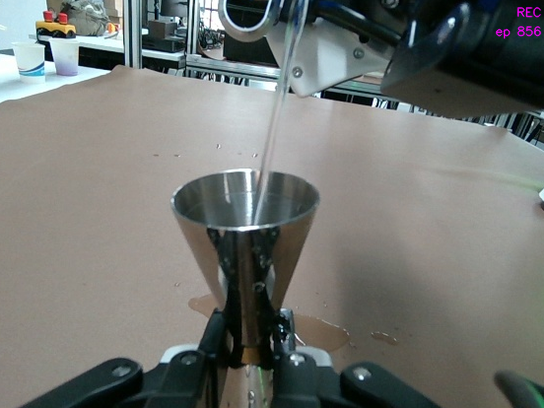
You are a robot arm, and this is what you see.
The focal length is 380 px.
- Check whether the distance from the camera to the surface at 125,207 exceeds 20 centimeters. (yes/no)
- yes
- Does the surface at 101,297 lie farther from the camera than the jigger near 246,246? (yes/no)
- yes
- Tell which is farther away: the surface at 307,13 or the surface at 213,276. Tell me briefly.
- Looks like the surface at 307,13.
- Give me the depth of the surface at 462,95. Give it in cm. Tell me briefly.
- Approximately 13.2 centimeters.
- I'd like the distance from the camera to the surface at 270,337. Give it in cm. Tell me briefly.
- Maybe 13.8 centimeters.
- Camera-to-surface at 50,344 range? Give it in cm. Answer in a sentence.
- The camera is 24.9 centimeters from the surface at 50,344.
